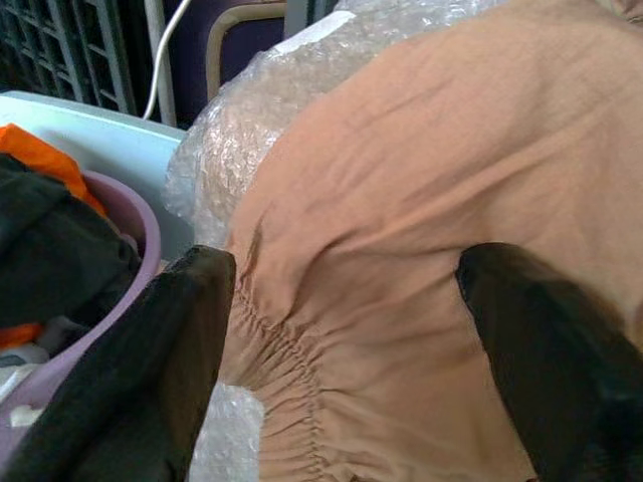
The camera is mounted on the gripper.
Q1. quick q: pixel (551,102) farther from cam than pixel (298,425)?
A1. no

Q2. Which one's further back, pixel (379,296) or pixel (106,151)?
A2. pixel (106,151)

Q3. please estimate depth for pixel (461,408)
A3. about 4.1 inches

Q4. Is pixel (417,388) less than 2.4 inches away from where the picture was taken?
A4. no

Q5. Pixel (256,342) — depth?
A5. about 4.9 inches

